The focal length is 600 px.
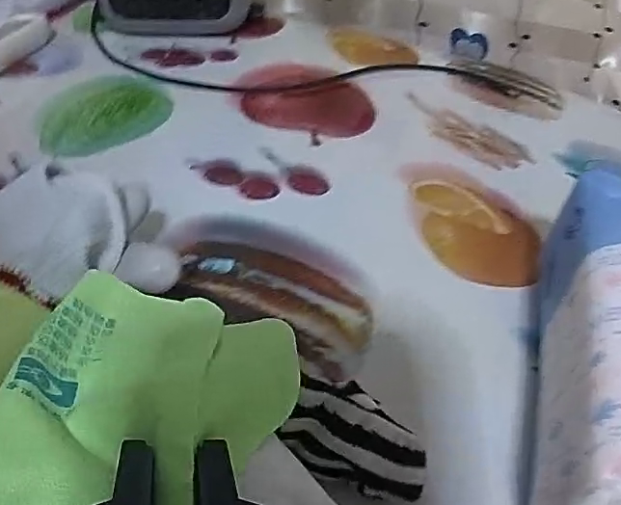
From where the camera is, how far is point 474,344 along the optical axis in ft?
0.741

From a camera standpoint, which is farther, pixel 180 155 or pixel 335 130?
pixel 335 130

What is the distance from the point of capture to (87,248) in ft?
0.620

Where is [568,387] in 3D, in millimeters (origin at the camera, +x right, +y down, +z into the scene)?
(82, 39, 168)

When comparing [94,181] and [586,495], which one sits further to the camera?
[94,181]

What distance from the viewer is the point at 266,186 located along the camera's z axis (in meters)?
0.289

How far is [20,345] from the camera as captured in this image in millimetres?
150

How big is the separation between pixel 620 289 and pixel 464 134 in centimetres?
20.2

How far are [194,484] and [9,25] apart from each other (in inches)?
16.84

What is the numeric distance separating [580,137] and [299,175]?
0.211m

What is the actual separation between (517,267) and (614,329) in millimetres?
108

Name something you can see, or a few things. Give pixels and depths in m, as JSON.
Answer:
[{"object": "black-and-white striped sock", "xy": [349, 436], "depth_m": 0.172}, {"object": "bright green cloth", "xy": [118, 378], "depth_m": 0.127}]

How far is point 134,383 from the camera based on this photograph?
12.7 cm

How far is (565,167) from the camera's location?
1.112ft

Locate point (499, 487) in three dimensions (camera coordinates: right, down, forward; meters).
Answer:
(0.067, 0.075, 0.181)

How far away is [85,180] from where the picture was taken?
199 millimetres

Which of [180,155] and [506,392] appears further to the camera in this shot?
[180,155]

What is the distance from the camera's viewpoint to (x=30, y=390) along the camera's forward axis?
0.121 meters
